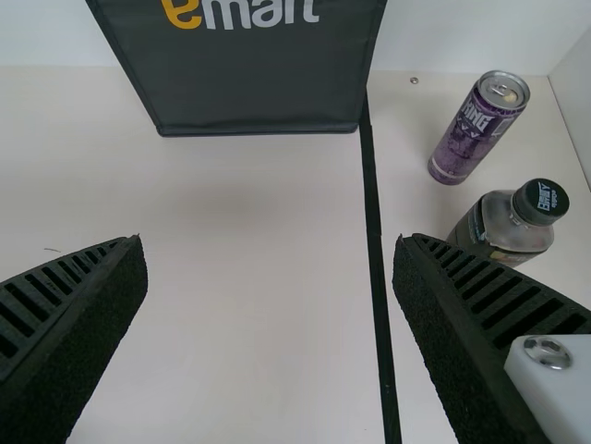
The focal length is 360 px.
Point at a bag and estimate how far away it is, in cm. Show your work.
Pixel: (214, 67)
Opposite edges: (123, 67), (368, 67)
Apparent span = 368 - 123 = 245 px
True span ≈ 28.7 cm
Distance from the camera = focal length * true span / apparent span = 360 * 28.7 / 245 = 42.2 cm
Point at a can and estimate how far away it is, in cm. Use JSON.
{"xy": [497, 99], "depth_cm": 37.6}
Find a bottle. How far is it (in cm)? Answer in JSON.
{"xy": [508, 228], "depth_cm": 33.3}
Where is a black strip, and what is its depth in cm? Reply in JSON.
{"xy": [366, 136], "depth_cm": 53.6}
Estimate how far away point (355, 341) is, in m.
0.414
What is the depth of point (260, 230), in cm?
47.0
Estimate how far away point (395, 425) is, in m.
0.380
